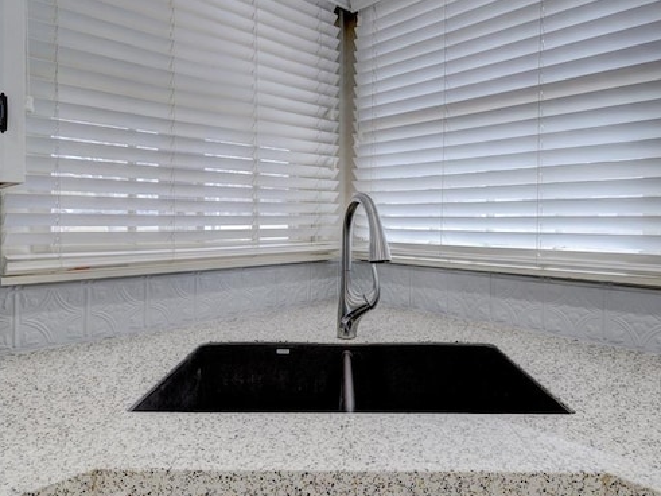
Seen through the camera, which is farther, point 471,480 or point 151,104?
point 151,104

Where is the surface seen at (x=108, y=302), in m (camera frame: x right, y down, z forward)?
(-0.61, 0.15, 1.16)

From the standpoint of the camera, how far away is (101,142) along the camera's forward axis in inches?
44.1

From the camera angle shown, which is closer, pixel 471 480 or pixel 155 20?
pixel 471 480

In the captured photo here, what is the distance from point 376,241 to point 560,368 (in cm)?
53

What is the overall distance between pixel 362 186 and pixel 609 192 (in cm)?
90

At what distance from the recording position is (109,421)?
687 mm

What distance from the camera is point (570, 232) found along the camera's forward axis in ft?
3.77

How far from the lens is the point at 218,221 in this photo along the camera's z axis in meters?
1.37

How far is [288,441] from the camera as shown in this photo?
24.6 inches

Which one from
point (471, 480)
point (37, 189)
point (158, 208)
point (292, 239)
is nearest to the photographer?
point (471, 480)

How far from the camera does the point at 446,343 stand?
1.15m

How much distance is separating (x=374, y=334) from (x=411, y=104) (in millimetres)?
870

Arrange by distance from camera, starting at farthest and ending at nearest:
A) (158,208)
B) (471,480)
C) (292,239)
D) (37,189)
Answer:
1. (292,239)
2. (158,208)
3. (37,189)
4. (471,480)

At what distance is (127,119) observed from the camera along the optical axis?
1.16m

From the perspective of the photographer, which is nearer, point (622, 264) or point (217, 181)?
point (622, 264)

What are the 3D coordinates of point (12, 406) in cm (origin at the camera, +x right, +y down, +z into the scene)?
(-55, 28, 74)

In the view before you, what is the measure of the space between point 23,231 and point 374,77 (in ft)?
4.28

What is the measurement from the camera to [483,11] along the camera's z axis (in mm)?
1305

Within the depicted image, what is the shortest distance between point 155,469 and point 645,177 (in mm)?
1203

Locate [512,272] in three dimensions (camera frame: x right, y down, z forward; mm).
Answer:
(564, 77, 1272)

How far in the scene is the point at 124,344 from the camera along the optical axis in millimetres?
1115

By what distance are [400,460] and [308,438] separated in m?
0.14
